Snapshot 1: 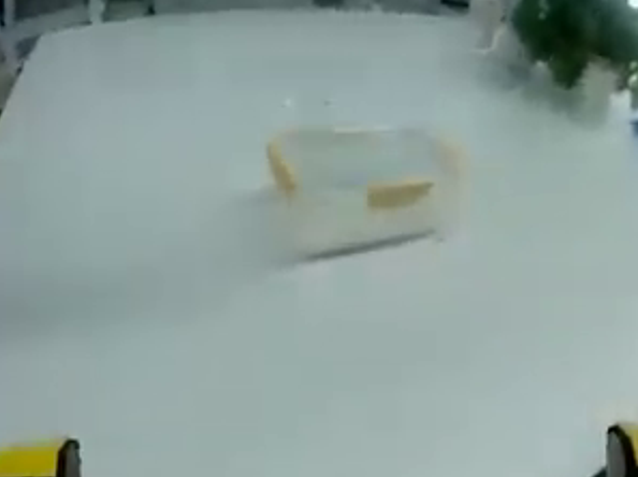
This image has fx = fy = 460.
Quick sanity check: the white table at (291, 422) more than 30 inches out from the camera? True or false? false
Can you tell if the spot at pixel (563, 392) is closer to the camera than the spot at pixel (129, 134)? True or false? true
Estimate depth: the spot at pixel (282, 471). ~10.5 inches
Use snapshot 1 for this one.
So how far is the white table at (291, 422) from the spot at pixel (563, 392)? ~8.8 inches
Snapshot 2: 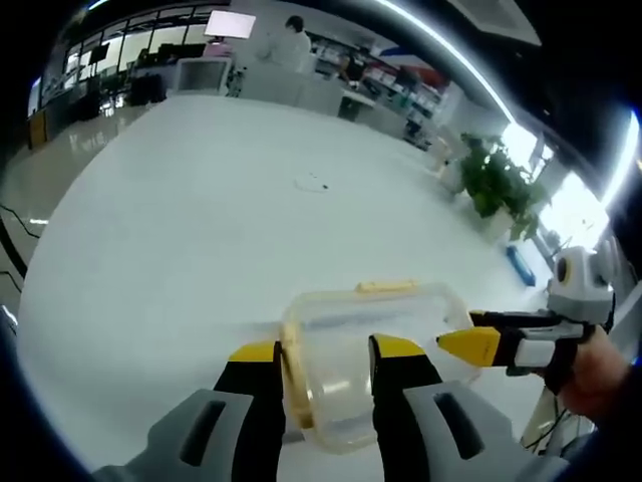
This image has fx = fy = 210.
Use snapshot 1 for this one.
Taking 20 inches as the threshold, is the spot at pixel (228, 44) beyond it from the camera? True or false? true
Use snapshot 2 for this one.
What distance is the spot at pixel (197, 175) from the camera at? ~11.0 inches
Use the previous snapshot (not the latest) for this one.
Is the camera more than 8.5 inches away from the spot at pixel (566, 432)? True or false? true
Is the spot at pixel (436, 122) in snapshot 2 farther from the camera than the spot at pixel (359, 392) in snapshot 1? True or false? true
